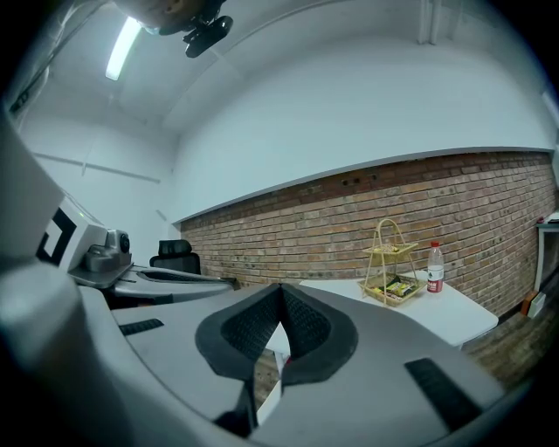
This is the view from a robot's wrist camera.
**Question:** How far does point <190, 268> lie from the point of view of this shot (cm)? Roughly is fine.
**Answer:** 109 centimeters

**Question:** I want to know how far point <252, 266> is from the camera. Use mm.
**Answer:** 1063 millimeters

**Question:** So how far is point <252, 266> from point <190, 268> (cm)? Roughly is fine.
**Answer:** 64 centimeters

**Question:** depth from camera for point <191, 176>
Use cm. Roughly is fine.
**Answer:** 141 centimeters

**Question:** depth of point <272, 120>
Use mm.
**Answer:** 885 millimeters

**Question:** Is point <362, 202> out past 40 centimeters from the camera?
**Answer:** Yes

